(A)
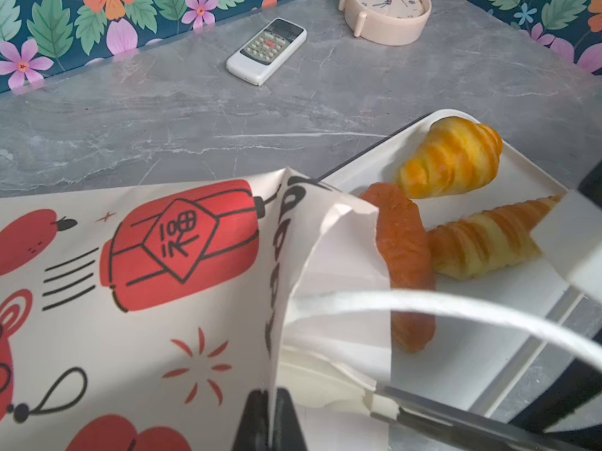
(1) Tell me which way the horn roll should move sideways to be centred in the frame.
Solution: left
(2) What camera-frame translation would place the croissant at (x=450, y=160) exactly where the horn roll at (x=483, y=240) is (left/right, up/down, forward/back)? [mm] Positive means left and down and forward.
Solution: [-11, 69, -38]
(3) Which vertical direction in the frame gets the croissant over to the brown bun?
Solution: down
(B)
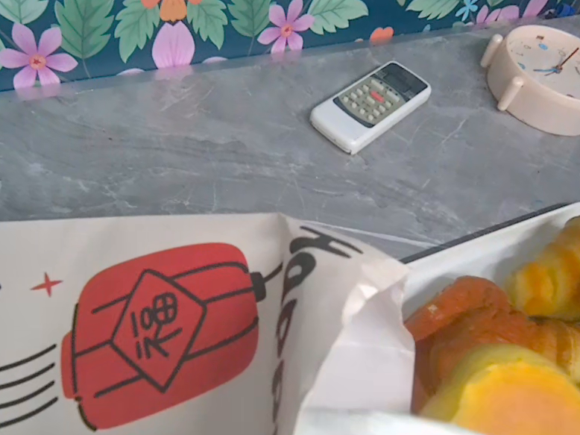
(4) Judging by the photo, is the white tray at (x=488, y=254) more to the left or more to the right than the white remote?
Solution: right
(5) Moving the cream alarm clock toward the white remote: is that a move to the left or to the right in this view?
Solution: left
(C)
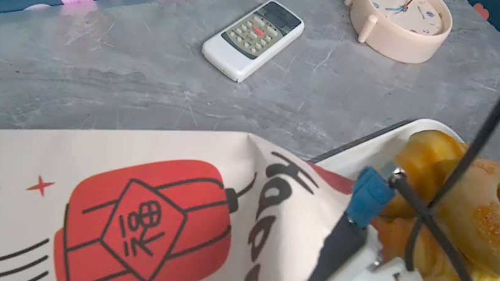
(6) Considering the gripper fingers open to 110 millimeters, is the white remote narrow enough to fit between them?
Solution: Yes
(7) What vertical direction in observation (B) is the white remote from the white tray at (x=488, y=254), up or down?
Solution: up
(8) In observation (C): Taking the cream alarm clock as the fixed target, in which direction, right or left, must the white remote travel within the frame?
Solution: right
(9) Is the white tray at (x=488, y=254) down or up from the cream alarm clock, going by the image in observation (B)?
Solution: down
